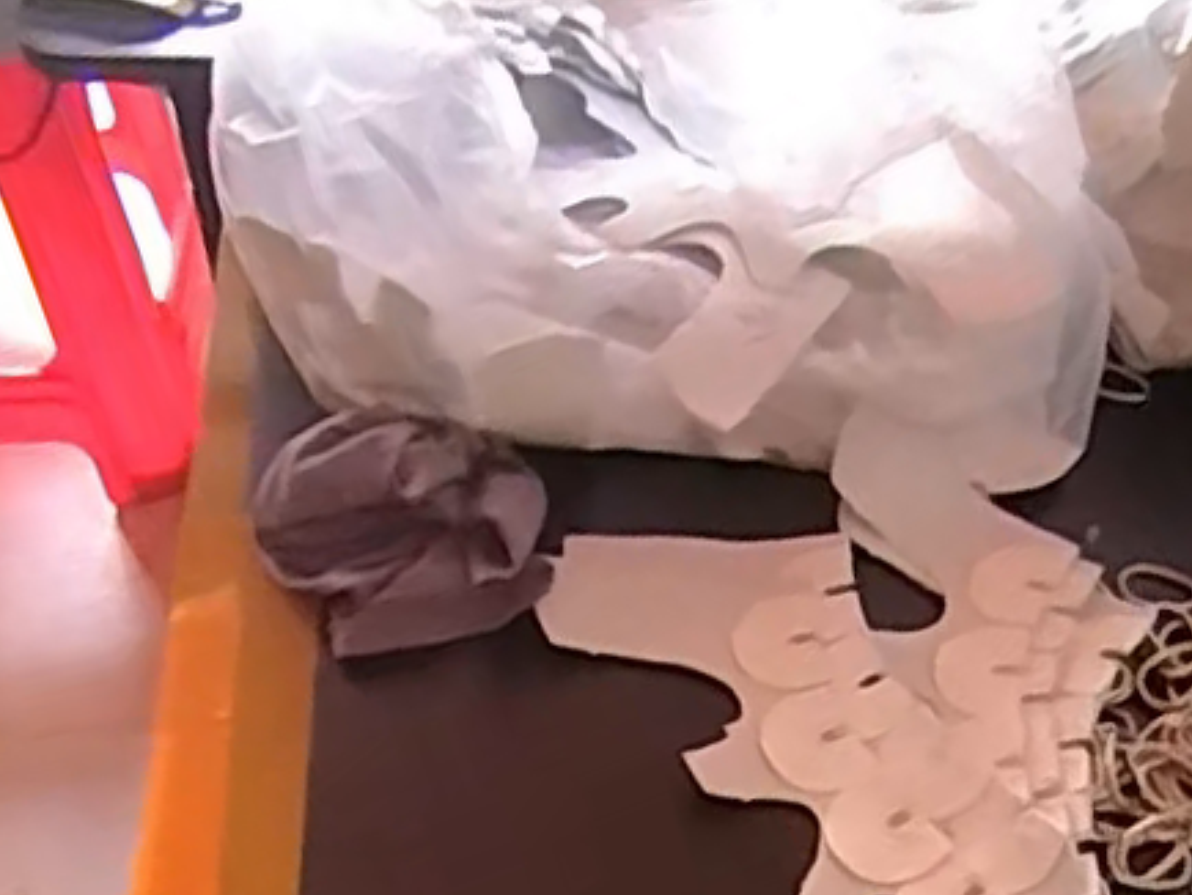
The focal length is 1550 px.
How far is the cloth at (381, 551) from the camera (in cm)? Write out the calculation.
Opposite edges: (251, 521), (546, 521)
Actual size ≈ 9.7 cm
Size in pixels = 546 - 251 = 295 px
Distance from the camera = focal length * actual size / size in pixels = 1550 * 9.7 / 295 = 51.0 cm
